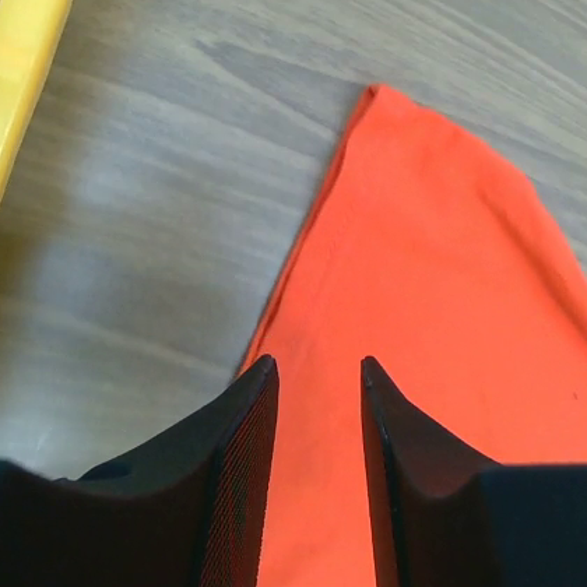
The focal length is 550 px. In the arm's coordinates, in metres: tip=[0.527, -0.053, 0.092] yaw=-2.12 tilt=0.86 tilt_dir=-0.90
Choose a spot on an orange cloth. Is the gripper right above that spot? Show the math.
Orange cloth: pixel (433, 266)
Where the gripper would land: (257, 334)
Gap right in the picture: about 0.077 m
Gap up in the picture: about 0.025 m
Picture right, in the arm's axes = (cos(yaw), sin(yaw)) = (cos(-2.12), sin(-2.12)) = (-0.522, -0.853)
Picture up, in the arm's axes = (-sin(yaw), cos(yaw)) = (0.853, -0.522)
Move = gap right * picture right + gap up * picture up = 0.077 * (-0.522, -0.853) + 0.025 * (0.853, -0.522) = (-0.019, -0.079) m
New position = tip + move = (0.527, -0.053) + (-0.019, -0.079) = (0.508, -0.132) m
Length of the move = sqrt((-0.019)^2 + (-0.079)^2) = 0.081 m
Lined up (within 0.02 m)? 0.081 >= 0.02, so no
